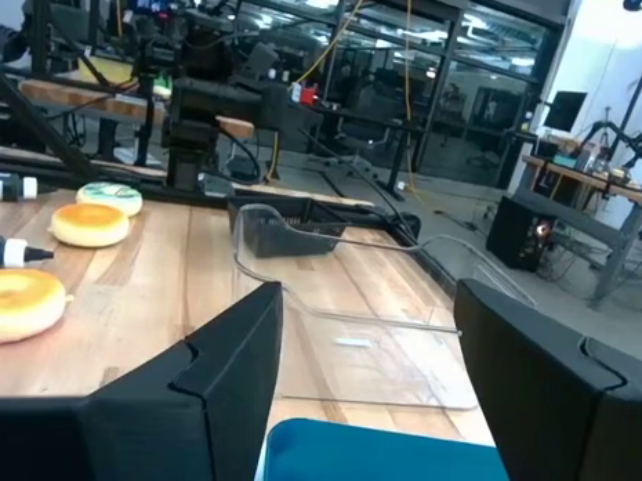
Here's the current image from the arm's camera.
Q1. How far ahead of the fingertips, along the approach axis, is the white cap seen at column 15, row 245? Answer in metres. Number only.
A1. 0.295

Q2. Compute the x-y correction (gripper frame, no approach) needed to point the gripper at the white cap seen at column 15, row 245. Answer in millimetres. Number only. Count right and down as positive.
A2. (-318, 108)

